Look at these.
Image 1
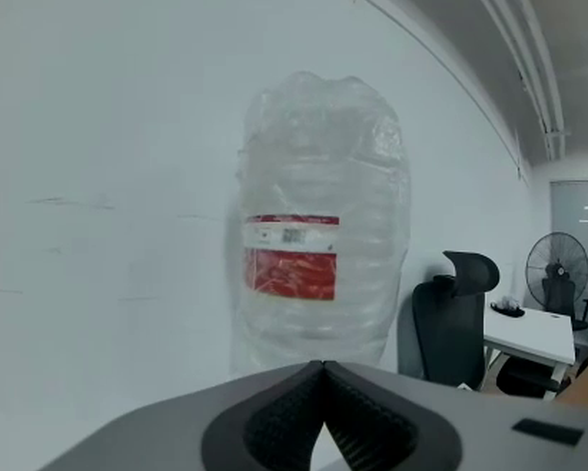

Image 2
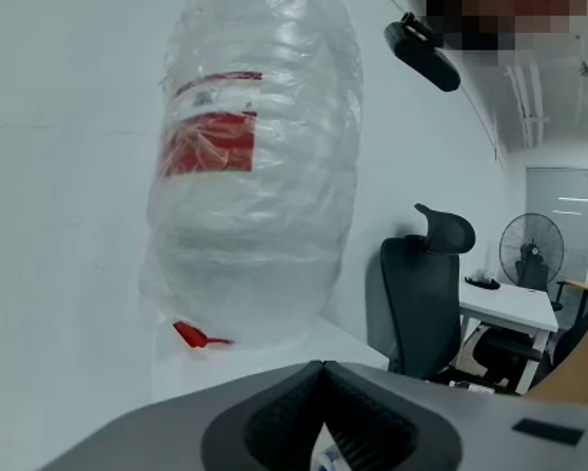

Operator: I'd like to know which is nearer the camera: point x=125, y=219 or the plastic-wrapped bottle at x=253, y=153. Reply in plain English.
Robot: The closer one is the plastic-wrapped bottle at x=253, y=153.
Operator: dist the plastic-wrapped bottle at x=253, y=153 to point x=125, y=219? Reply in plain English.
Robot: Around 0.262 m.
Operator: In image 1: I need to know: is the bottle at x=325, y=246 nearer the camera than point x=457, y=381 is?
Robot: yes
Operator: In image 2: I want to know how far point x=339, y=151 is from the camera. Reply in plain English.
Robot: Its depth is about 0.200 m.
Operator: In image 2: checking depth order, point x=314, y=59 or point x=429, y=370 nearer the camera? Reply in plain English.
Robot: The nearer one is point x=314, y=59.
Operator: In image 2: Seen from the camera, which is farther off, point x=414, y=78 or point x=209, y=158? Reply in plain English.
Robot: Point x=414, y=78 is farther.
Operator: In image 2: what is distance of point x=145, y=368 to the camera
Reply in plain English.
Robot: Looks like 0.303 m.
